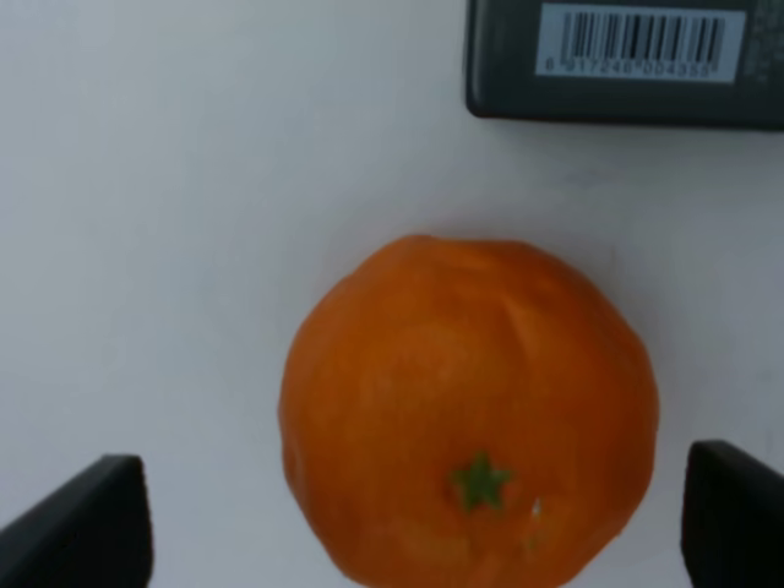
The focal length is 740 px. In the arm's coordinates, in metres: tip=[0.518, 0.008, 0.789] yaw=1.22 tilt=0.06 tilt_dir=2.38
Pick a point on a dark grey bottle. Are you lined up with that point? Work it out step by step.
Dark grey bottle: pixel (613, 63)
Going straight down, the gripper lands at: (416, 454)
Error right in the image ≈ 0.038 m
Error up in the image ≈ 0.064 m
Image right, in the arm's axes = (cos(yaw), sin(yaw)) = (cos(1.22), sin(1.22)) = (0.344, 0.939)
Image up, in the arm's axes = (-sin(yaw), cos(yaw)) = (-0.939, 0.344)
Move = error right × image right + error up × image up = 0.038 × (0.344, 0.939) + 0.064 × (-0.939, 0.344) = (-0.047, 0.058) m
Target = tip + move = (0.518, 0.008) + (-0.047, 0.058) = (0.471, 0.066) m
Distance to move = √((-0.047)² + 0.058²) = 0.075 m
Lined up (within 0.02 m)? 0.075 ≥ 0.02, so no
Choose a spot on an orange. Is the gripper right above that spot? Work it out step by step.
Orange: pixel (466, 406)
Going straight down, the gripper lands at: (416, 454)
Error right in the image ≈ 0.009 m
Error up in the image ≈ 0.008 m
Image right, in the arm's axes = (cos(yaw), sin(yaw)) = (cos(1.22), sin(1.22)) = (0.344, 0.939)
Image up, in the arm's axes = (-sin(yaw), cos(yaw)) = (-0.939, 0.344)
Move = error right × image right + error up × image up = 0.009 × (0.344, 0.939) + 0.008 × (-0.939, 0.344) = (-0.004, 0.011) m
Target = tip + move = (0.518, 0.008) + (-0.004, 0.011) = (0.514, 0.019) m
Distance to move = √((-0.004)² + 0.011²) = 0.012 m
Lined up (within 0.02 m)? 0.012 < 0.02, so yes
